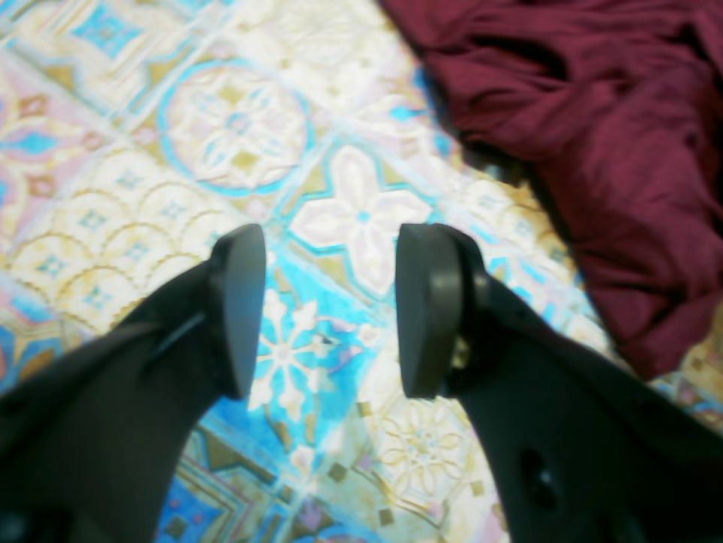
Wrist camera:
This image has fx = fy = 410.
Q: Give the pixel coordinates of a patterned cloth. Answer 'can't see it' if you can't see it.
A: (43, 150)
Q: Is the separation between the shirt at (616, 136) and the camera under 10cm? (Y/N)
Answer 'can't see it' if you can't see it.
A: N
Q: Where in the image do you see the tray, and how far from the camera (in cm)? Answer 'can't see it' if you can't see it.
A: can't see it
